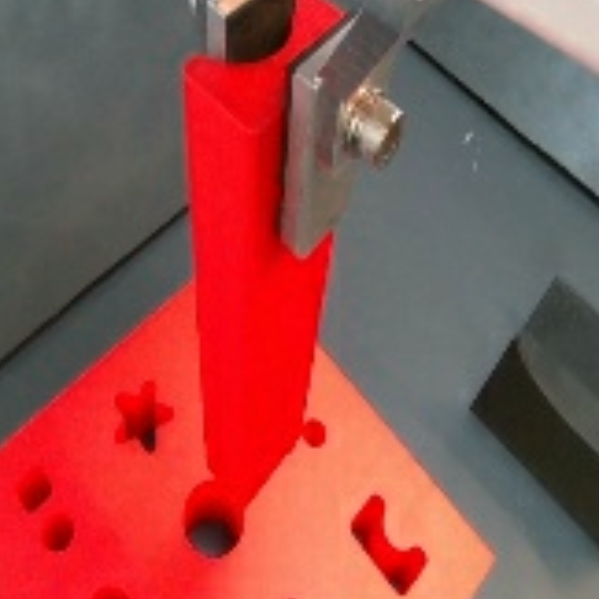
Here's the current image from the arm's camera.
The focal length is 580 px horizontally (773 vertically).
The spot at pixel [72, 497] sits 317 millimetres from the camera.
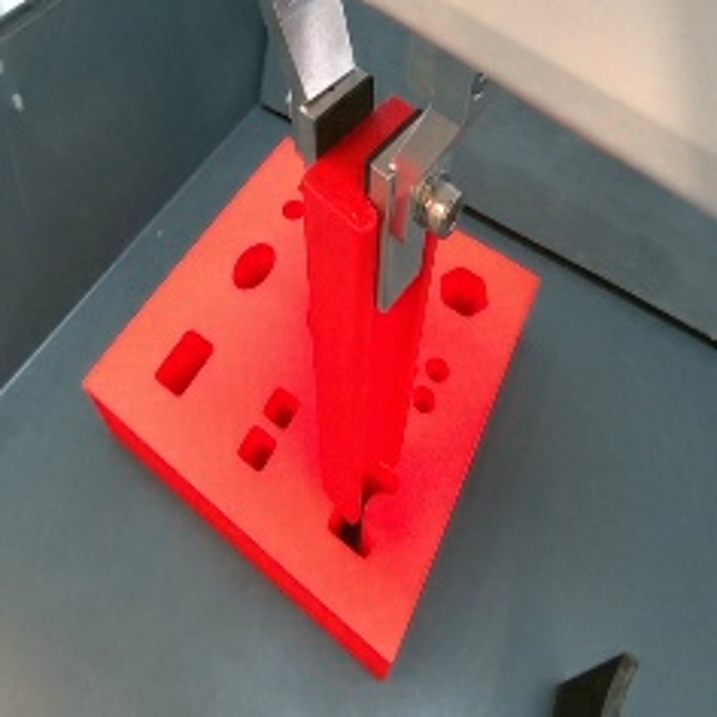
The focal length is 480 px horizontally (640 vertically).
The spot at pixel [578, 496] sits 329 millimetres from the camera.
